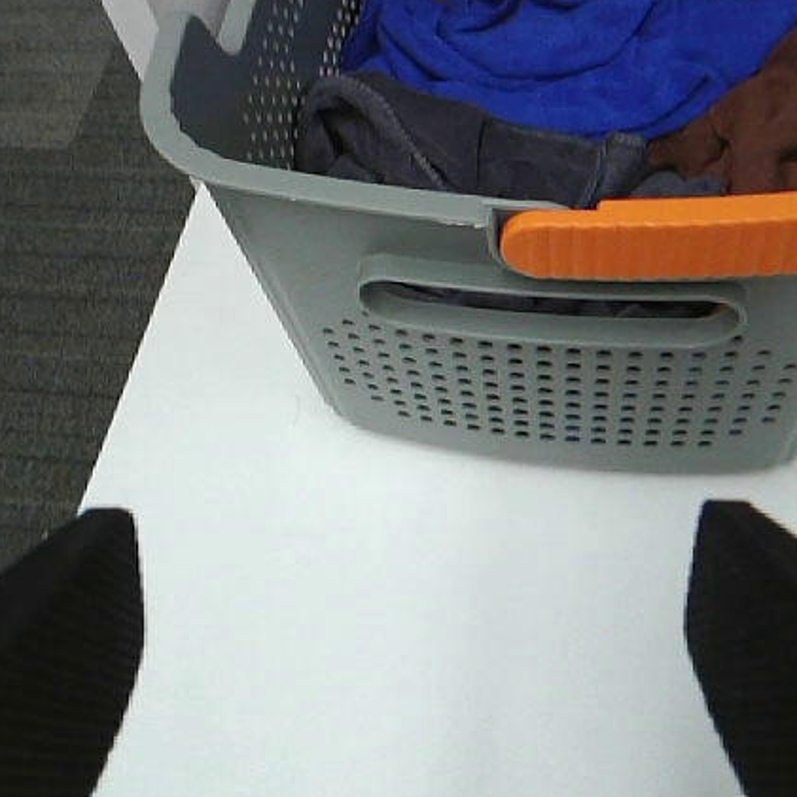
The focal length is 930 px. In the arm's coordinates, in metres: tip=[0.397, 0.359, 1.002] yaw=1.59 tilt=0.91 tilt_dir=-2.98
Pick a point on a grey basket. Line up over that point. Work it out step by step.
Grey basket: pixel (606, 370)
Going straight down, the gripper lands at: (518, 773)
Error right in the image ≈ 0.041 m
Error up in the image ≈ 0.119 m
Image right, in the arm's axes = (cos(yaw), sin(yaw)) = (cos(1.59), sin(1.59)) = (-0.019, 1.000)
Image up, in the arm's axes = (-sin(yaw), cos(yaw)) = (-1.000, -0.019)
Move = error right × image right + error up × image up = 0.041 × (-0.019, 1.000) + 0.119 × (-1.000, -0.019) = (-0.120, 0.039) m
New position = tip + move = (0.397, 0.359) + (-0.120, 0.039) = (0.277, 0.398) m
Distance to move = √((-0.120)² + 0.039²) = 0.126 m
Lined up before the move (within 0.02 m)? 0.126 ≥ 0.02, so no
